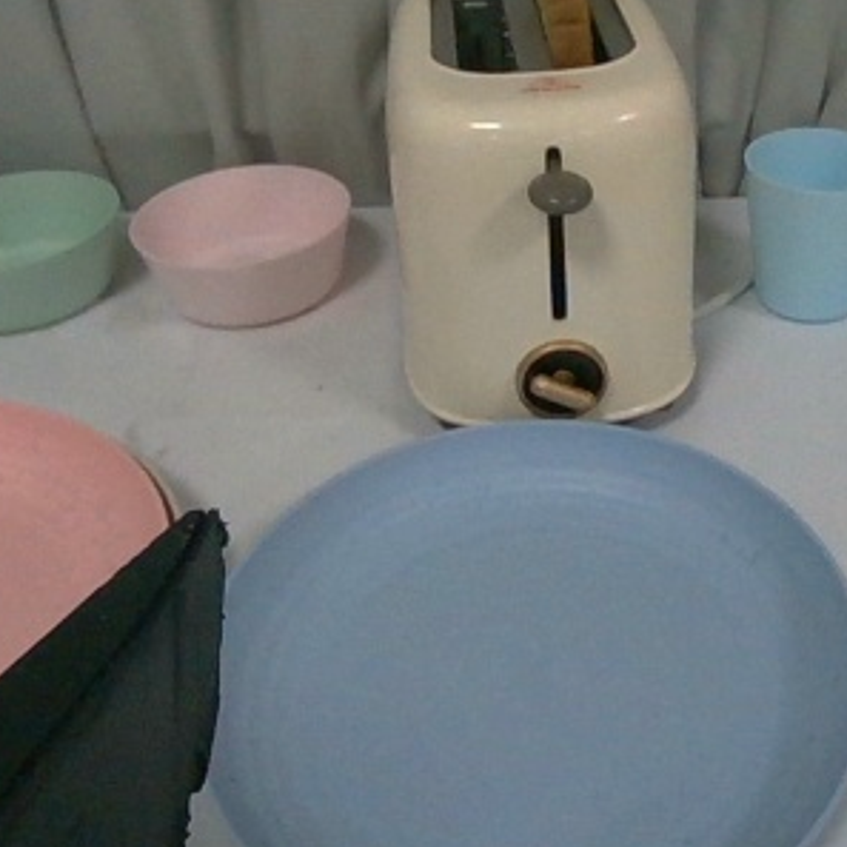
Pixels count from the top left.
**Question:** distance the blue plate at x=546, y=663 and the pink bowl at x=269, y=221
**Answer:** ~0.352 m

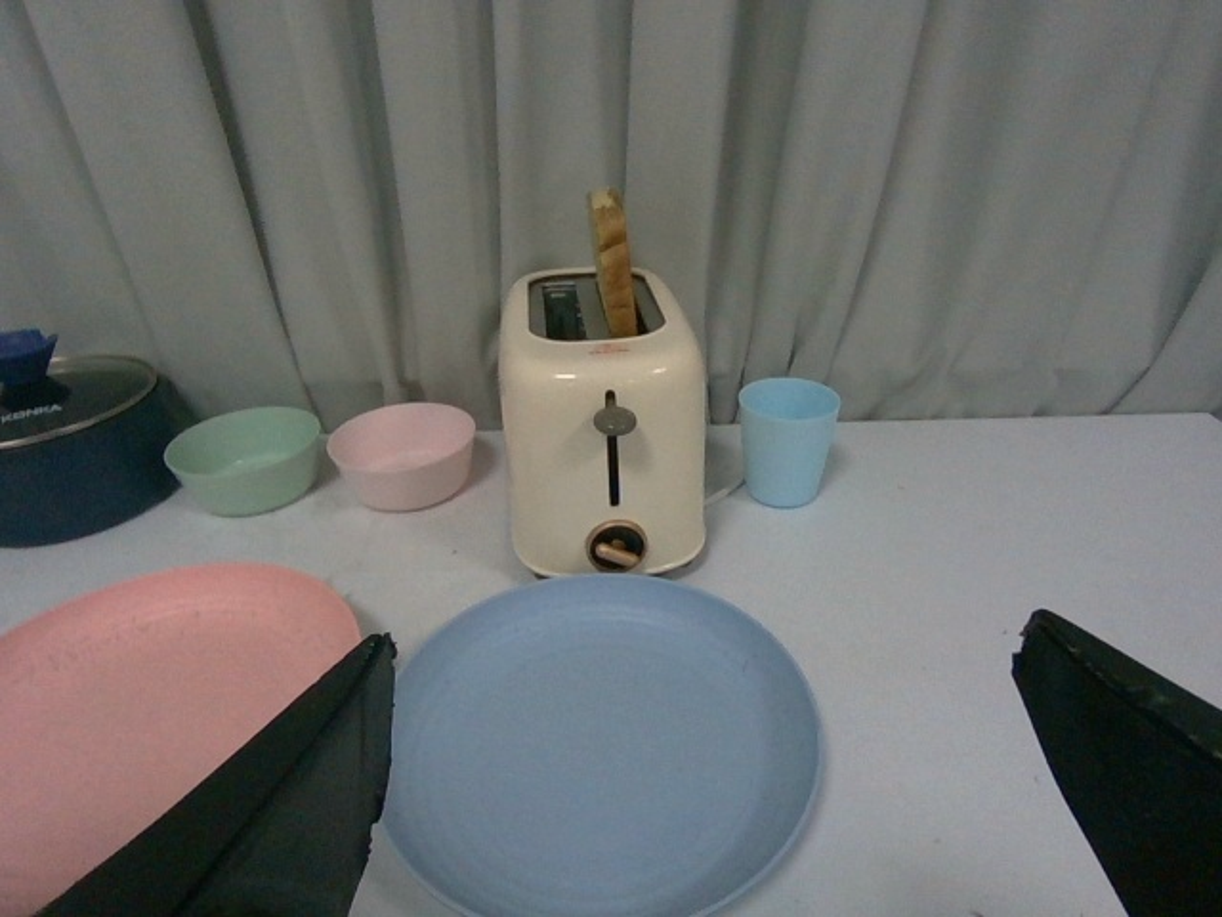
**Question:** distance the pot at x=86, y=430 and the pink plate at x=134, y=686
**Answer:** ~0.220 m

